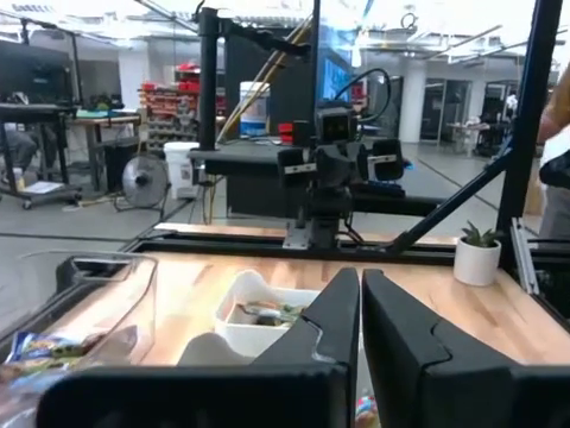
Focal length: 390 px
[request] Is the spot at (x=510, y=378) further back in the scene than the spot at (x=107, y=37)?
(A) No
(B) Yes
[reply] A
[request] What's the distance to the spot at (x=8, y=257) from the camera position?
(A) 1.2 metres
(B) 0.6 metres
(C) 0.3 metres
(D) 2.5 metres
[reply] D
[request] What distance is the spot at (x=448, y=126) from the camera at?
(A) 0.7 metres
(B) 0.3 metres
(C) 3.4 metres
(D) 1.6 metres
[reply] C
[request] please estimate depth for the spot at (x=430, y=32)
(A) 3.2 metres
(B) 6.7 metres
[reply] A
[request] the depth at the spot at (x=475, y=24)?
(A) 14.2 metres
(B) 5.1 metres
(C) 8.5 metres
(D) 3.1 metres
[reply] D
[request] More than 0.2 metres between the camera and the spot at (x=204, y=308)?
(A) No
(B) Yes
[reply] B
